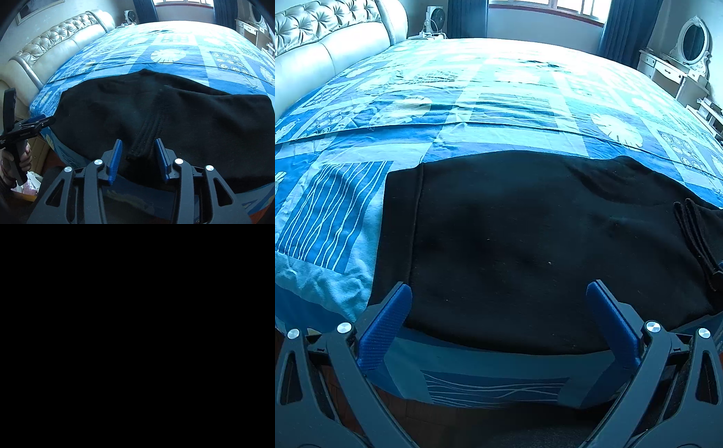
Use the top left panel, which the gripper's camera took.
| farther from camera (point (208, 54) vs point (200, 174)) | point (208, 54) |
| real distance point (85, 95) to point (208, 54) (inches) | 15 |
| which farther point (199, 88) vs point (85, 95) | point (85, 95) |
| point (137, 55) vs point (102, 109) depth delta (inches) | 7 |
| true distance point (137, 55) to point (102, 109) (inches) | 11 |
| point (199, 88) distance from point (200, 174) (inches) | 6 |
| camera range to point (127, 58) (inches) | 14 |
